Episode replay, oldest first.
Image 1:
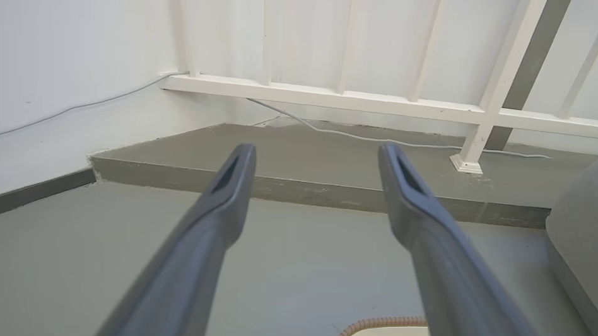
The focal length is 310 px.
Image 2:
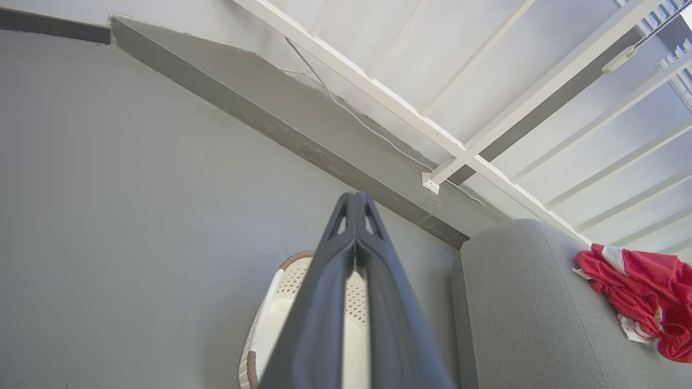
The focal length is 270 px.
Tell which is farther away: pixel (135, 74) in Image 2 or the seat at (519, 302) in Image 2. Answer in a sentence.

Of pixel (135, 74) in Image 2 and the seat at (519, 302) in Image 2, the more remote from the camera is pixel (135, 74) in Image 2.

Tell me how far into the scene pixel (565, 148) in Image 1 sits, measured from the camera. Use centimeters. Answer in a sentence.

The estimated depth of pixel (565, 148) in Image 1 from the camera is 101.7 cm.

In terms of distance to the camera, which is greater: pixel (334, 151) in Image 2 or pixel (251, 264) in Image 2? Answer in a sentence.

Comparing how far pixel (334, 151) in Image 2 and pixel (251, 264) in Image 2 are from the camera, the farther is pixel (334, 151) in Image 2.

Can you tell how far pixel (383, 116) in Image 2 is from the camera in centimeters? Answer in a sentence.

The camera is separated from pixel (383, 116) in Image 2 by 105.8 cm.

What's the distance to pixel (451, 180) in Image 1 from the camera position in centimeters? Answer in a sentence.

The z-distance from the camera to pixel (451, 180) in Image 1 is 83.2 cm.

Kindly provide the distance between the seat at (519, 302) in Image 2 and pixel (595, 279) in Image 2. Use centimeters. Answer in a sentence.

The 3D distance between the seat at (519, 302) in Image 2 and pixel (595, 279) in Image 2 comes to 15.1 cm.

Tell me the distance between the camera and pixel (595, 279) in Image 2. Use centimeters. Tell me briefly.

The scene depth at pixel (595, 279) in Image 2 is 49.6 cm.

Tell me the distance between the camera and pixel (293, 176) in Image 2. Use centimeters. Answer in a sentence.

The distance from the camera to pixel (293, 176) in Image 2 is 72.5 cm.

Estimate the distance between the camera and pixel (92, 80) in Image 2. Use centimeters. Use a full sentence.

The distance between the camera and pixel (92, 80) in Image 2 comes out to 56.5 cm.

